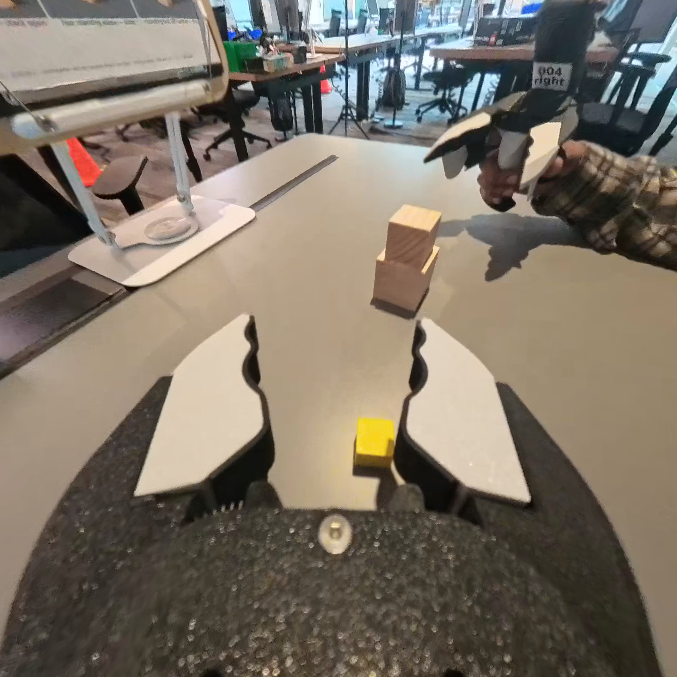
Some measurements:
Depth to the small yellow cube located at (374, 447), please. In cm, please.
18.5cm
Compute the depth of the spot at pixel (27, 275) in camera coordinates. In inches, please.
14.1in
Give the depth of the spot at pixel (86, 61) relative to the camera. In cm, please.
25.9cm
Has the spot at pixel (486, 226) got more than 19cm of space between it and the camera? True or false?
true
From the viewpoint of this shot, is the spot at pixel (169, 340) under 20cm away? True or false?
false
